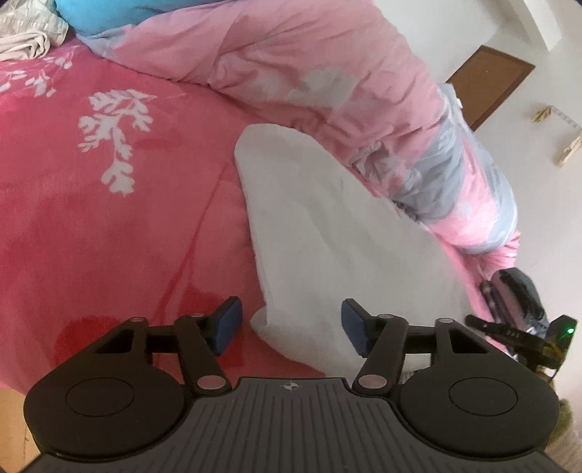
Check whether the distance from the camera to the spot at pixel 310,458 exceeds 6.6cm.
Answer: No
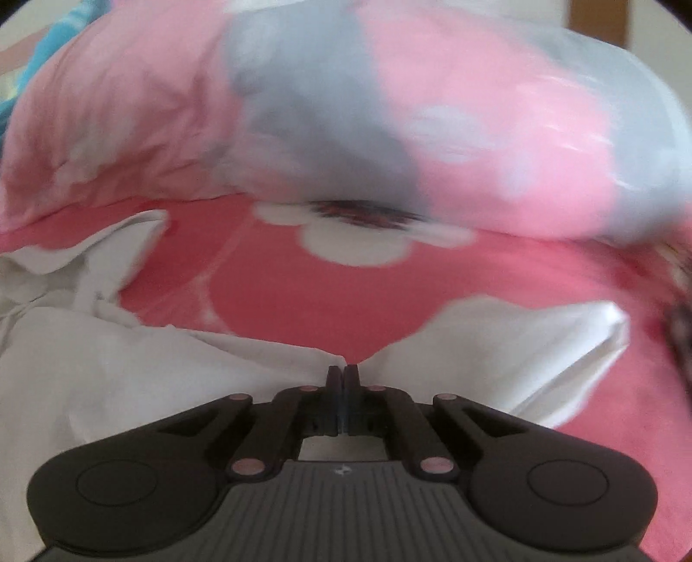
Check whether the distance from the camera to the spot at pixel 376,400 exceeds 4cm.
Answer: Yes
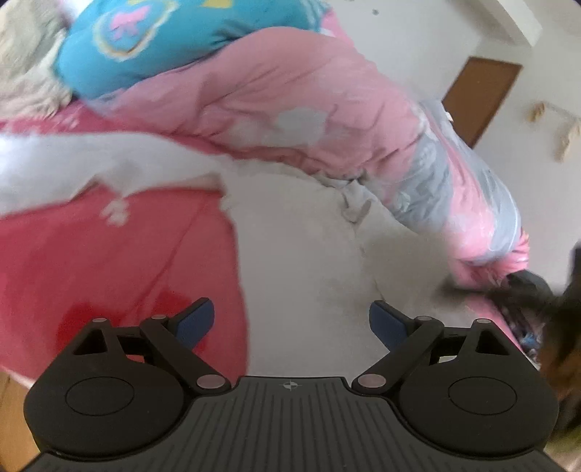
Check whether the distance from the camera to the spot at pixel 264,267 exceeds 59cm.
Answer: No
